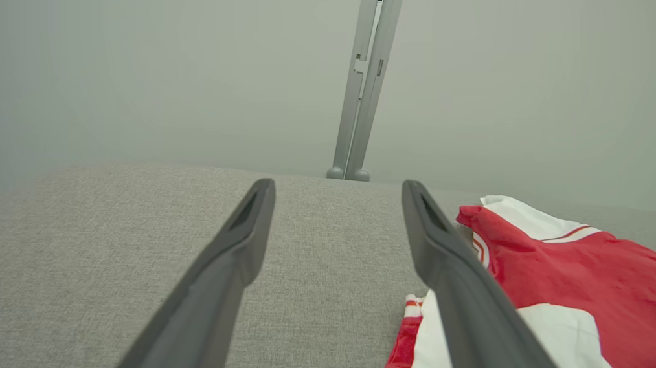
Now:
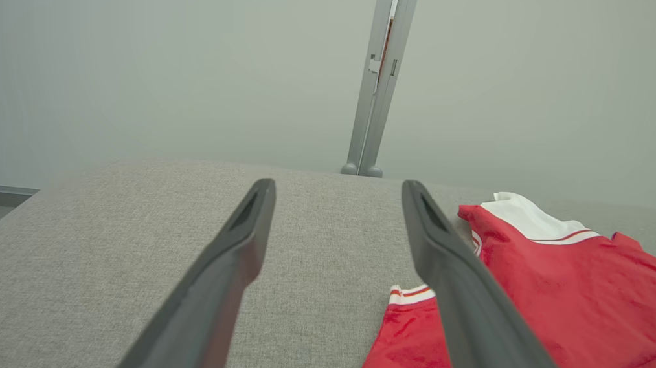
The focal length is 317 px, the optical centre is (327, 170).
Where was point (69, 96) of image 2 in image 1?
[36, 97]
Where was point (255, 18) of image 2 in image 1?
[234, 15]
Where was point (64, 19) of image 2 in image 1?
[30, 14]
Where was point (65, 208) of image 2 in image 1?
[12, 217]
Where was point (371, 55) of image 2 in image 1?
[356, 54]
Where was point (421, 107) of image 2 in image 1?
[408, 109]
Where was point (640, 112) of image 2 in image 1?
[628, 113]
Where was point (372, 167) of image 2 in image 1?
[359, 171]
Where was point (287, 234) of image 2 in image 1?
hidden
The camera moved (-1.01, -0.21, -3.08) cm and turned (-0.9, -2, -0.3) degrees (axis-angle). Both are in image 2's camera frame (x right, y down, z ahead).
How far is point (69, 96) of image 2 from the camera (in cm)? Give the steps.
In image 1: (36, 97)
Lens distortion: too large to triangulate
Estimated depth ~ 69.2 cm
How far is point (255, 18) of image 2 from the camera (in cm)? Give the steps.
In image 1: (234, 15)
Lens distortion: small
Without the rotation = (234, 15) rotated by (0.9, 2, 0.3) degrees = (246, 10)
Shift in x = 246 - 255 = -9 px, too small to triangulate
Estimated depth ~ 63.7 cm
